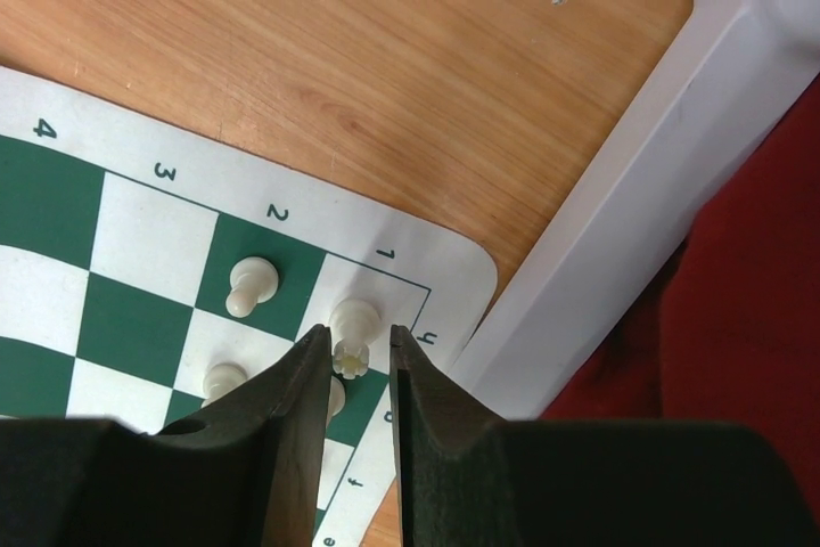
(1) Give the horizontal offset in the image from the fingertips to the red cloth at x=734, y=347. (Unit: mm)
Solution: right: 87 mm
